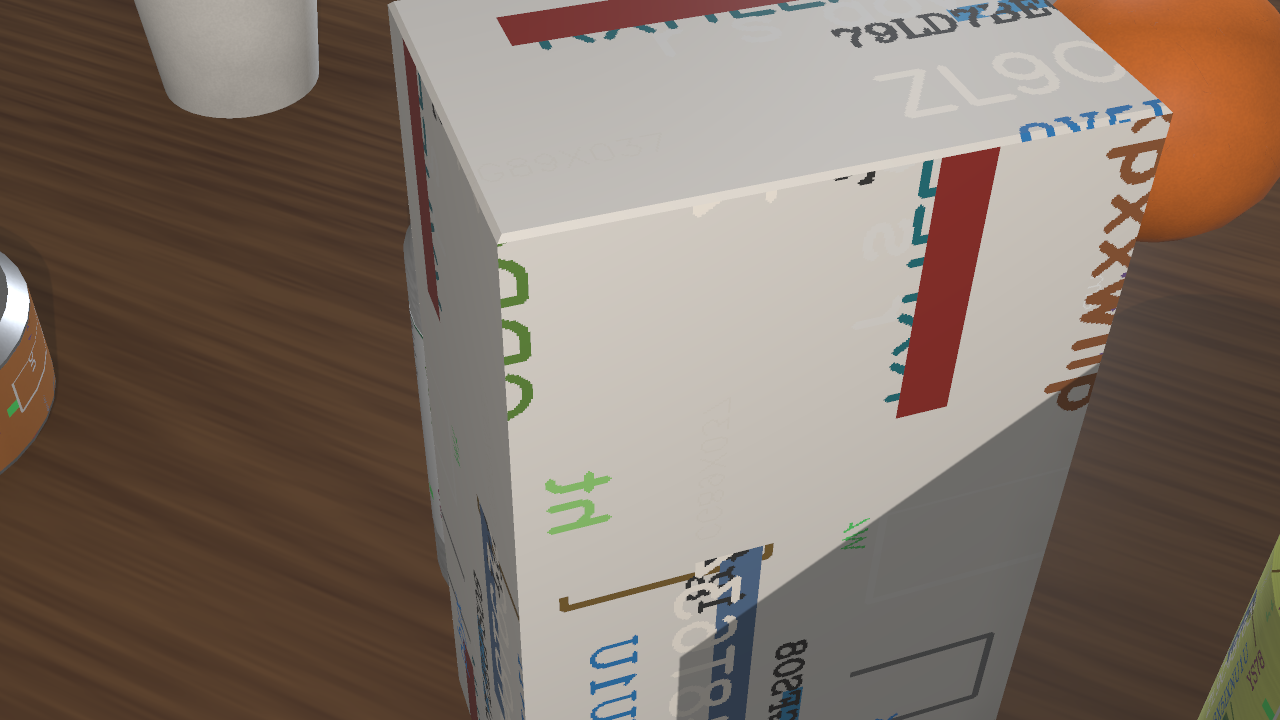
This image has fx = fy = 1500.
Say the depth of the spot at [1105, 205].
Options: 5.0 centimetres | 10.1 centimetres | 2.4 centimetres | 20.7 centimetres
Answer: 20.7 centimetres
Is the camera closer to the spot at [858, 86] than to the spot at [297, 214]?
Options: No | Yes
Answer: Yes
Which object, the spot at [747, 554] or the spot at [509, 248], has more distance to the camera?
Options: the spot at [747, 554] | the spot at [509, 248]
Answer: the spot at [747, 554]
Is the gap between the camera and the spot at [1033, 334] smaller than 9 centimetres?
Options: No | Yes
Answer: No
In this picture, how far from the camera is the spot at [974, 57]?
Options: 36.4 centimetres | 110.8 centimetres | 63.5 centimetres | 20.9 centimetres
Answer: 20.9 centimetres
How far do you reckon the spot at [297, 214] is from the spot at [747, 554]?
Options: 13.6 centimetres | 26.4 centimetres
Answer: 26.4 centimetres
